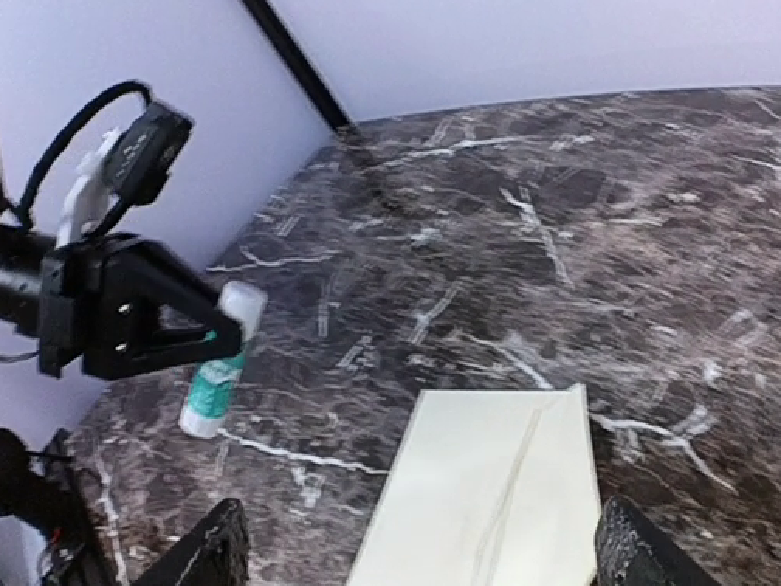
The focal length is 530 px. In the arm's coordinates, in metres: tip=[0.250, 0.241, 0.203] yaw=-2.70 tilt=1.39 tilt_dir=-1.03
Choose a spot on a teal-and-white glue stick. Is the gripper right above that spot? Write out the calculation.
Teal-and-white glue stick: pixel (240, 299)
Going straight down, the gripper lands: below the picture
Error right in the picture ≈ -0.121 m
Error up in the picture ≈ 0.156 m
Picture right, in the arm's axes = (cos(yaw), sin(yaw)) = (cos(-2.70), sin(-2.70)) = (-0.904, -0.427)
Picture up, in the arm's axes = (-sin(yaw), cos(yaw)) = (0.427, -0.904)
Move = error right · picture right + error up · picture up = -0.121 · (-0.904, -0.427) + 0.156 · (0.427, -0.904) = (0.176, -0.089) m
New position = tip + move = (0.250, 0.241) + (0.176, -0.089) = (0.426, 0.152) m
Distance to move = √(0.176² + (-0.089)²) = 0.197 m
Lined up (within 0.02 m)? 0.197 ≥ 0.02, so no
